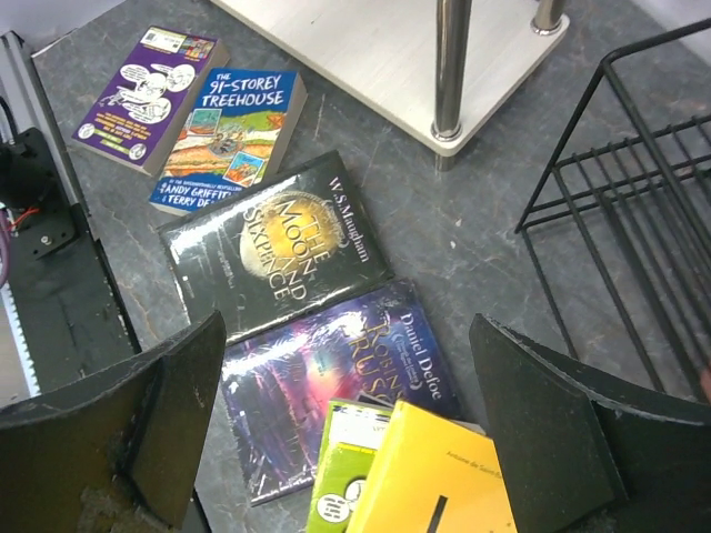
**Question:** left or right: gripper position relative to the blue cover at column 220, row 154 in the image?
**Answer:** right

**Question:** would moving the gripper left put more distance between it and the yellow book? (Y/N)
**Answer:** Y

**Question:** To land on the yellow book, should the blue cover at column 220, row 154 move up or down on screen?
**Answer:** down

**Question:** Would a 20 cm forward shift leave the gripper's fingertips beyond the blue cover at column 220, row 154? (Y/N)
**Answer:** N

